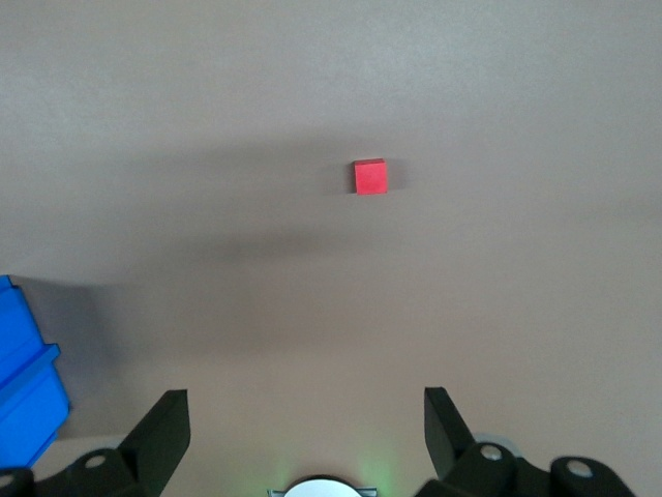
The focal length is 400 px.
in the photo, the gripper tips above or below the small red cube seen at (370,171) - Below.
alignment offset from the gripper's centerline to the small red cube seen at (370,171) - 5.7 centimetres right and 11.5 centimetres up.
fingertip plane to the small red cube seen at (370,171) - 31.1 centimetres.
